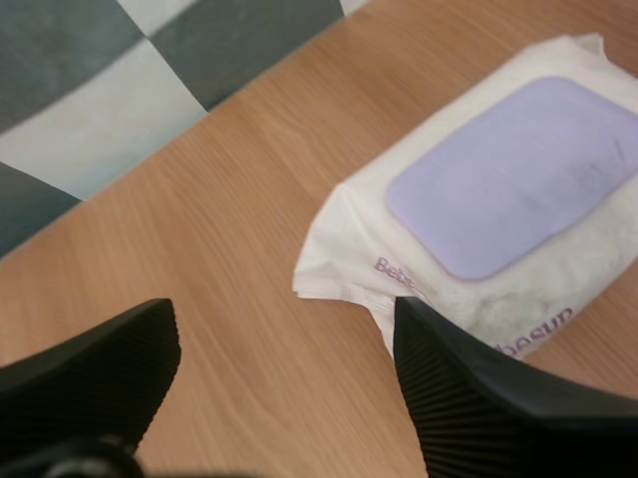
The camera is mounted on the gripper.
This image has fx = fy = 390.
### Measured from the camera, is the surface at (208,356) farther than the surface at (443,277)?
yes

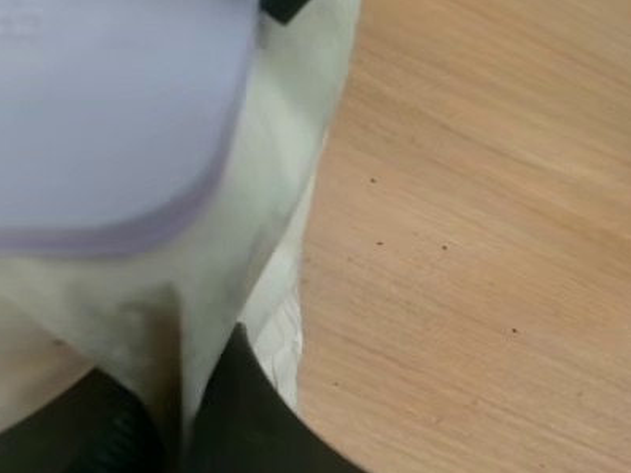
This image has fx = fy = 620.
### Measured from the camera, is the surface at (404,467) farther than the surface at (593,435)?
no

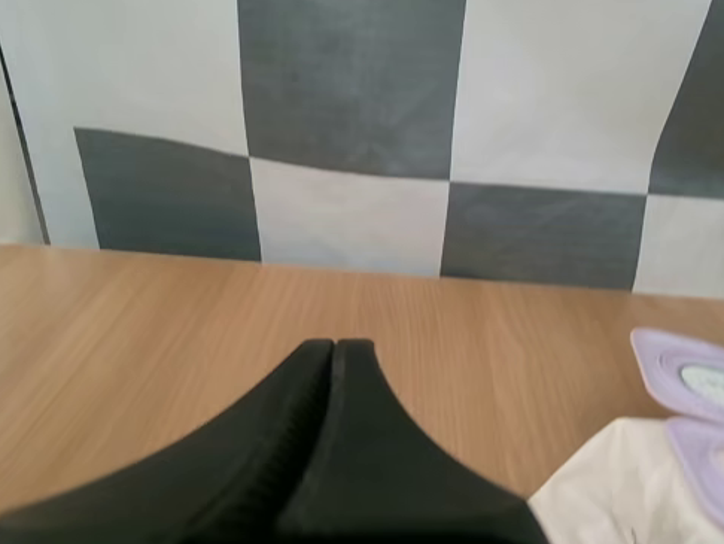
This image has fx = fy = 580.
### Measured from the camera, is the surface at (522,266) farther than the surface at (128,380)?
yes

